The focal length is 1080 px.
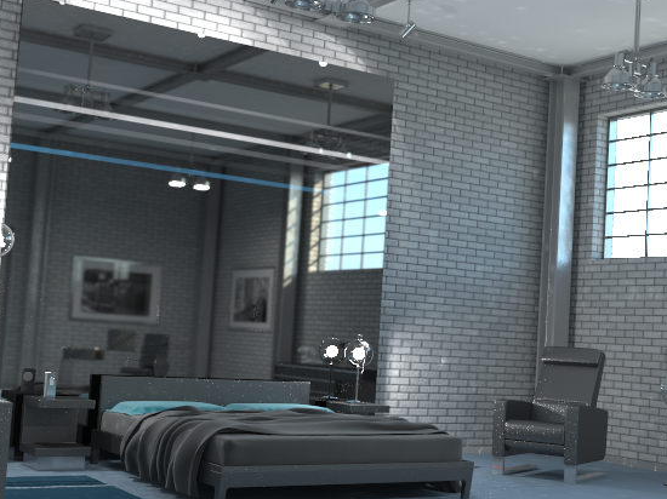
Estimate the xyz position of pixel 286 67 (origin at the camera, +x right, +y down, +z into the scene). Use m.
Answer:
(-0.40, -1.59, 9.42)

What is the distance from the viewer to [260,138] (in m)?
9.26

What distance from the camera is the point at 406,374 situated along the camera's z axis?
400 inches

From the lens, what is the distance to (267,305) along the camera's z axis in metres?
9.24

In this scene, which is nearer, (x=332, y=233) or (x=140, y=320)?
(x=140, y=320)

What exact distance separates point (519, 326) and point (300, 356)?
267cm

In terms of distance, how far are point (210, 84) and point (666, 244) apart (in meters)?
4.59

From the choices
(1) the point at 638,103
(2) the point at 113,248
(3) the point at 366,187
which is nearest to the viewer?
(2) the point at 113,248

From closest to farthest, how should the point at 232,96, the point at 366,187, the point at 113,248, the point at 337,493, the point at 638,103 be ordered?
the point at 337,493 < the point at 113,248 < the point at 232,96 < the point at 366,187 < the point at 638,103

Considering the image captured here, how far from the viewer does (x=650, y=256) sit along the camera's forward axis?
10373 millimetres

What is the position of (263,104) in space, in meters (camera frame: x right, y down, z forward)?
(-0.59, -1.24, 9.29)

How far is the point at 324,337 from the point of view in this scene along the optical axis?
9515mm

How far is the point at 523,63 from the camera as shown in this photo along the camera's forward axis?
35.4 ft

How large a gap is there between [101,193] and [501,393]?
15.0ft

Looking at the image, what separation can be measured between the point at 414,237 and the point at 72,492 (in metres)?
4.54

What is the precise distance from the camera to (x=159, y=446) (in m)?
6.98

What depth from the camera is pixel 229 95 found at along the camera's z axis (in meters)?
9.13

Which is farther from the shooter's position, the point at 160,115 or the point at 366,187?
the point at 366,187

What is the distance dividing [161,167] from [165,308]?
1.14m

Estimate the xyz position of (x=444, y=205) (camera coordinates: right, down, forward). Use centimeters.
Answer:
(108, -43, 1046)

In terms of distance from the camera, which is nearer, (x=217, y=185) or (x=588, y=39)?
(x=217, y=185)

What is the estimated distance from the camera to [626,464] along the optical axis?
10.1m

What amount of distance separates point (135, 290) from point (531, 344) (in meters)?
4.36
